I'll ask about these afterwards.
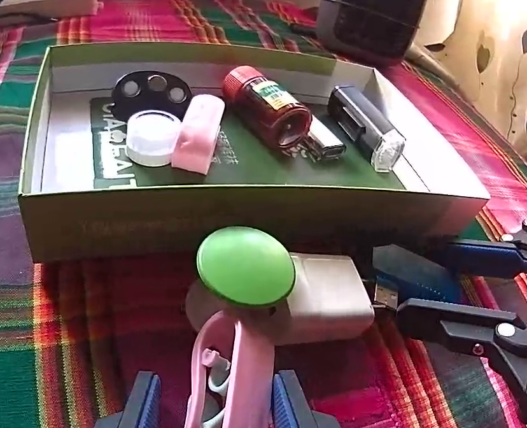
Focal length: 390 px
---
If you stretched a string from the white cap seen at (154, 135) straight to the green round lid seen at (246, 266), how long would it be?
I get 9.0 cm.

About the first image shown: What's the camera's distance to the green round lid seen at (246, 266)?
I'd estimate 12.7 cm.

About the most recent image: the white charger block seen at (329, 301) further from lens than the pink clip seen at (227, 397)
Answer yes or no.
Yes

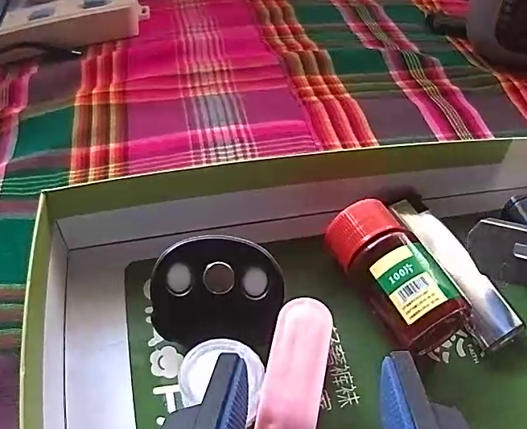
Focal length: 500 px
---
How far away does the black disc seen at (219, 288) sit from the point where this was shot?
It's about 16.2 cm away.

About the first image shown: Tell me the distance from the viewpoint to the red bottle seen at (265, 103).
I'd estimate 21.3 cm.

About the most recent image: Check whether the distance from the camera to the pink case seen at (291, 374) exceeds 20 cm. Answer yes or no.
No

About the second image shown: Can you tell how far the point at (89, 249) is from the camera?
Looks like 20.0 cm.

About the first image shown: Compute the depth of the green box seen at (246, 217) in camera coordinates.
I'd estimate 15.4 cm.

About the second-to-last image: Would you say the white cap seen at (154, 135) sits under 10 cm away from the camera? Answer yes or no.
No

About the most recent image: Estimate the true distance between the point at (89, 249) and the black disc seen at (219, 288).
Looks like 7.1 cm.

